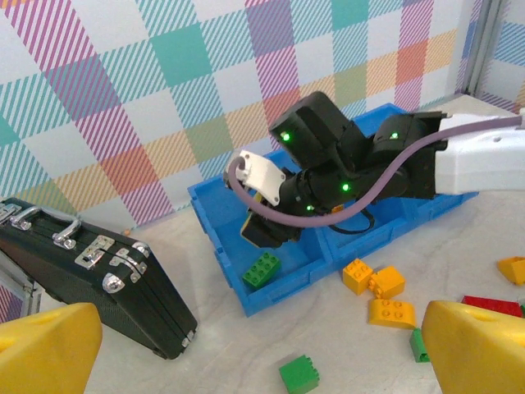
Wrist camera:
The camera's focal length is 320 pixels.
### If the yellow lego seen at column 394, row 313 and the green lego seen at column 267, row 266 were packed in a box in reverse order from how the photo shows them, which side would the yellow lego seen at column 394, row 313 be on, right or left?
Left.

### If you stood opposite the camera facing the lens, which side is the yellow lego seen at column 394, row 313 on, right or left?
Left.

